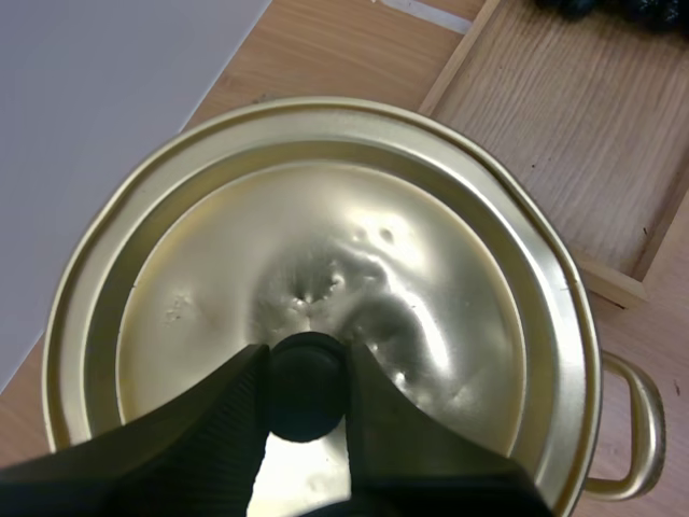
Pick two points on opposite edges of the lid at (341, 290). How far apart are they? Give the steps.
Physical size ≈ 16.4 cm
Edge pixels: (72, 256), (591, 323)
Size in the image = √((591 − 72)² + (323 − 256)²) = 523 px
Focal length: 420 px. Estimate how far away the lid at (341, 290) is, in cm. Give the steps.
Distance from the camera = focal length × physical size / size in the image = 420 × 16.4 / 523 = 13.2 cm
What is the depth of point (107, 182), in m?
0.288
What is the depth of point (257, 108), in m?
0.133
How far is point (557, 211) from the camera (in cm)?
24.7
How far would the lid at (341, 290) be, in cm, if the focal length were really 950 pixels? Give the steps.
Distance from the camera = focal length × physical size / size in the image = 950 × 16.4 / 523 = 29.8 cm
